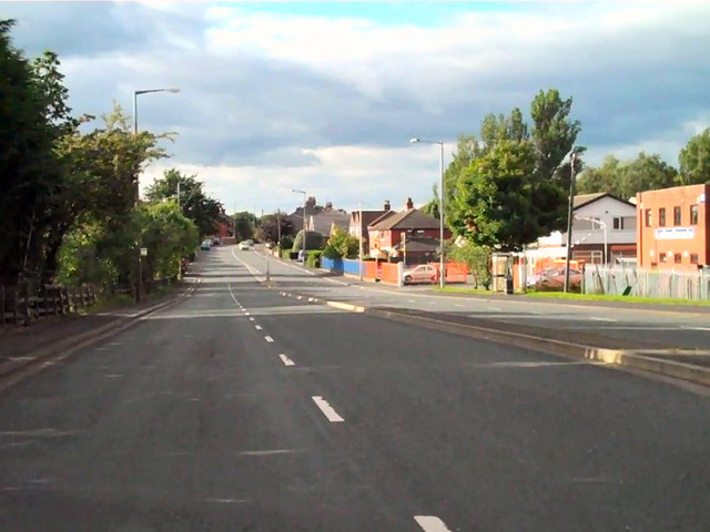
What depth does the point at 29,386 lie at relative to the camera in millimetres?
15781

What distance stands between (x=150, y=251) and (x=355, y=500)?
198 ft

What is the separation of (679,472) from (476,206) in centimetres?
6071

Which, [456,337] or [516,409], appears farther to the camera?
[456,337]

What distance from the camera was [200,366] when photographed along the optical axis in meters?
18.4

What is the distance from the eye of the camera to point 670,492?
7.68m

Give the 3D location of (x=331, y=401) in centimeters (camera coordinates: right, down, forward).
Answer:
(-33, 187, 1311)

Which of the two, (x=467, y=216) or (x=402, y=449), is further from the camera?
(x=467, y=216)

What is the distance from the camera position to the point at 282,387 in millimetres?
14828

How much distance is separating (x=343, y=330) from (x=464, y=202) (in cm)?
4297

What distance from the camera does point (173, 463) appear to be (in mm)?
9156

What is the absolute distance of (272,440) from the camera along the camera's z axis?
1032 cm

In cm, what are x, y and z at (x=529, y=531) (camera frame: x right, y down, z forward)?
(122, 185, 664)

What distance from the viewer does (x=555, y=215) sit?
71188mm

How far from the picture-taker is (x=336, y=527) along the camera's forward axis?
6.84 meters

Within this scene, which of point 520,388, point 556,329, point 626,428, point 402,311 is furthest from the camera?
point 402,311

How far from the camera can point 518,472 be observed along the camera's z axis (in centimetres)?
848

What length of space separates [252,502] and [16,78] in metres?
18.7

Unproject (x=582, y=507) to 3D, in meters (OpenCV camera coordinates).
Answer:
(1.74, 1.84, 7.29)

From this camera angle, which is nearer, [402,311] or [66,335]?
[66,335]

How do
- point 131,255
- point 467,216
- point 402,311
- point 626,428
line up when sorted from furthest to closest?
point 467,216, point 131,255, point 402,311, point 626,428

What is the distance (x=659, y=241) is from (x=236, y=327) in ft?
157

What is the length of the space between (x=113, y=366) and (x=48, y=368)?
125cm
